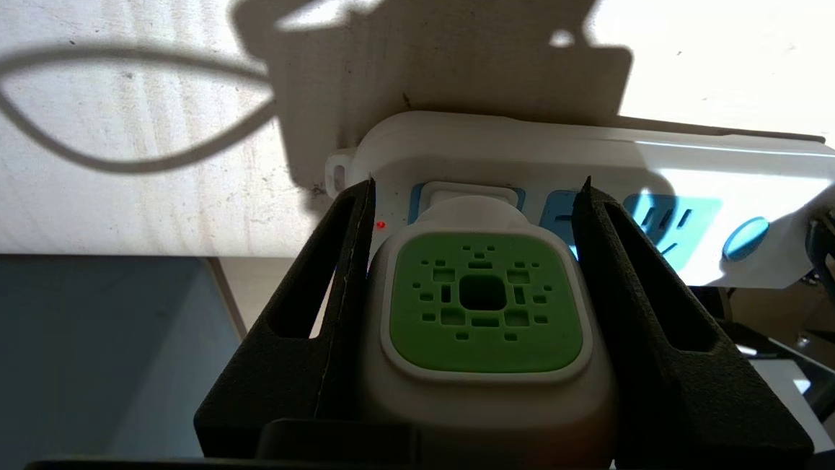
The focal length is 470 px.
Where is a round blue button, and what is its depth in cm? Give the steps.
Location: (747, 237)
Endpoints: (726, 259), (765, 219)
Size in pixels = √((765 − 726)² + (259 − 219)²) = 56 px
Physical size ≈ 1.8 cm
Depth = focal length × physical size / size in pixels = 470 × 1.8 / 56 = 15.1 cm
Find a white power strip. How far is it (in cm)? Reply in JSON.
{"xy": [721, 194], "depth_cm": 14.7}
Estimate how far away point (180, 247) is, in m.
0.21
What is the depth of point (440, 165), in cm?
13.4
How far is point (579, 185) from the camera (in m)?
0.14
